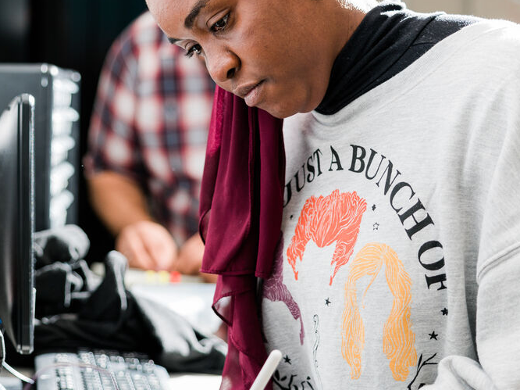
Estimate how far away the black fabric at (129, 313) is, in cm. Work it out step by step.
Endpoints: (36, 321), (225, 347)
Actual size ≈ 33.7 cm
Apparent size = √((225 − 36)² + (347 − 321)²) = 191 px
Focal length ≈ 880 px
Distance = focal length × actual size / apparent size = 880 × 33.7 / 191 = 155.3 cm
